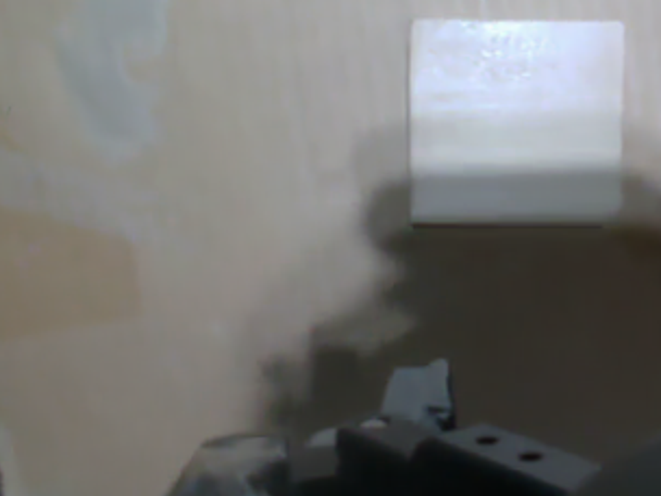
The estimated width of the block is 5.8 centimeters.
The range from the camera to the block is 27.2 centimeters.
